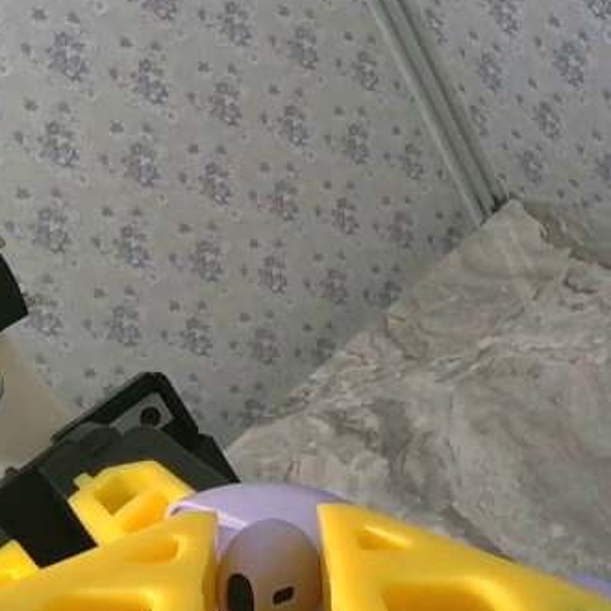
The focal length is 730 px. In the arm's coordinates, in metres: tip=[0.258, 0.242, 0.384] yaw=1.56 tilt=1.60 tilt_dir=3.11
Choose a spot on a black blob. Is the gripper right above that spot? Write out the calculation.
Black blob: at (239, 591)
Where the gripper would land: below the image
Gap right in the image ≈ 0.000 m
Gap up in the image ≈ -0.014 m (measured parallel to the ground, though from here the point appears above the landing spot)
Image right, in the arm's axes = (cos(yaw), sin(yaw)) = (cos(1.56), sin(1.56)) = (0.011, 1.000)
Image up, in the arm's axes = (-sin(yaw), cos(yaw)) = (-1.000, 0.011)
Move = gap right × image right + gap up × image up = 0.000 × (0.011, 1.000) + (-0.014) × (-1.000, 0.011) = (0.014, 0.000) m
Goal = tip + move = (0.258, 0.242) + (0.014, 0.000) = (0.272, 0.242) m
Distance to move = √(0.014² + 0.000²) = 0.014 m
Lined up (within 0.02 m)? 0.014 < 0.02, so yes
